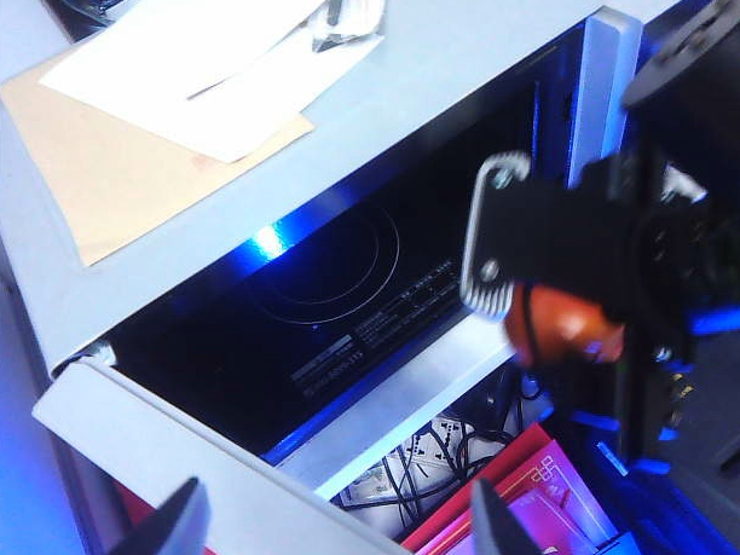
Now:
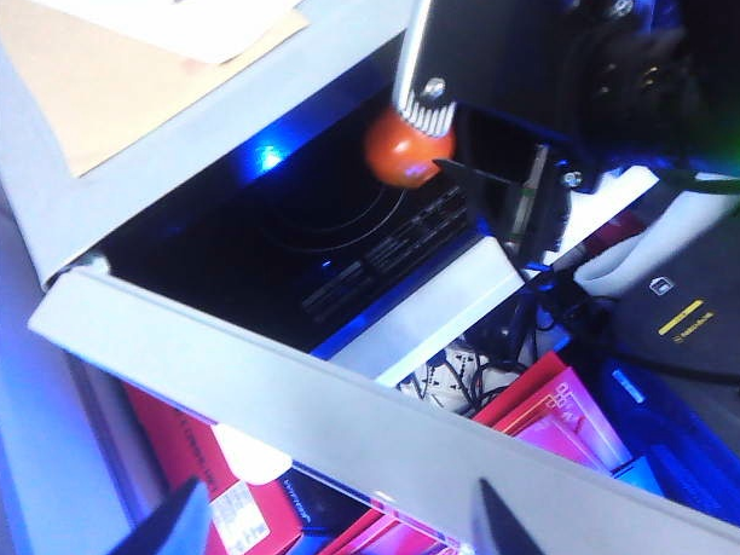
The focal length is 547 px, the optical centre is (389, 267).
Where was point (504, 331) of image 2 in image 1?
[490, 399]
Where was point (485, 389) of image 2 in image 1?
[470, 459]
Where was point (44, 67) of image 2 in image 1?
[57, 154]
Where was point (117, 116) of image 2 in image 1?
[129, 207]
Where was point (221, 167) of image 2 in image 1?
[227, 261]
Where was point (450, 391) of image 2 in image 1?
[435, 460]
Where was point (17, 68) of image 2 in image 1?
[31, 153]
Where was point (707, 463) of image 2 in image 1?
[691, 540]
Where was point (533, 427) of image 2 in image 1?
[519, 501]
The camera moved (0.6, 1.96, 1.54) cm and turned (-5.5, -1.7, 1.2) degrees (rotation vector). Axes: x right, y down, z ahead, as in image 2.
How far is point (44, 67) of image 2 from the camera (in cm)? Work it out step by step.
Same point in image 1: (57, 154)
Lens distortion: small
Without the rotation = (57, 154) rotated by (5.5, 1.7, -1.2) degrees = (68, 107)
Shift in y = 107 - 67 = 40 px
Pixels from centre = 107 - 267 = -160 px
Depth = (focal length * move down - pixels from centre * move ahead) / shift = (547 * 1.96 - (-160) * 1.54) / 40 = (1072.12 - (-246.4)) / 40 = 1318.52 / 40 = 33.0 cm
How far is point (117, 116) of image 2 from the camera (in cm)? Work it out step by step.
Same point in image 1: (129, 207)
Lens distortion: small
Without the rotation = (129, 207) rotated by (5.5, 1.7, -1.2) degrees = (143, 160)
Shift in y = 160 - 116 = 44 px
Pixels from centre = 160 - 267 = -107 px
Depth = (focal length * move down - pixels from centre * move ahead) / shift = (547 * 1.96 - (-107) * 1.54) / 44 = (1072.12 - (-164.78)) / 44 = 1236.9 / 44 = 28.1 cm
